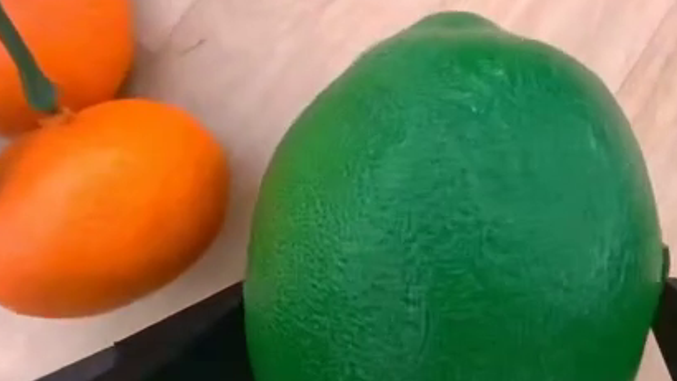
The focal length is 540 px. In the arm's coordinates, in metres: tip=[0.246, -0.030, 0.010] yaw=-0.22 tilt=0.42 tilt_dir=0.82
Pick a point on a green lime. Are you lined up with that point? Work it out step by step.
Green lime: pixel (454, 210)
Going straight down, the gripper lands at: (458, 307)
Offset right in the picture ≈ -0.012 m
Offset up in the picture ≈ 0.019 m
Picture right, in the arm's axes = (cos(yaw), sin(yaw)) = (cos(-0.22), sin(-0.22)) = (0.976, -0.218)
Picture up, in the arm's axes = (-sin(yaw), cos(yaw)) = (0.218, 0.976)
Move = offset right × picture right + offset up × picture up = -0.012 × (0.976, -0.218) + 0.019 × (0.218, 0.976) = (-0.008, 0.021) m
Goal = tip + move = (0.246, -0.030) + (-0.008, 0.021) = (0.238, -0.009) m
Distance to move = √((-0.008)² + 0.021²) = 0.022 m
Lined up (within 0.02 m)? 0.022 ≥ 0.02, so no
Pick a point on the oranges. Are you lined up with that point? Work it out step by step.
Oranges: pixel (76, 193)
Going straight down, the gripper lands at: (458, 307)
Offset right in the picture ≈ -0.064 m
Offset up in the picture ≈ 0.021 m
Picture right, in the arm's axes = (cos(yaw), sin(yaw)) = (cos(-0.22), sin(-0.22)) = (0.976, -0.218)
Picture up, in the arm's axes = (-sin(yaw), cos(yaw)) = (0.218, 0.976)
Move = offset right × picture right + offset up × picture up = -0.064 × (0.976, -0.218) + 0.021 × (0.218, 0.976) = (-0.058, 0.034) m
Goal = tip + move = (0.246, -0.030) + (-0.058, 0.034) = (0.188, 0.004) m
Distance to move = √((-0.058)² + 0.034²) = 0.067 m
Lined up (within 0.02 m)? 0.067 ≥ 0.02, so no
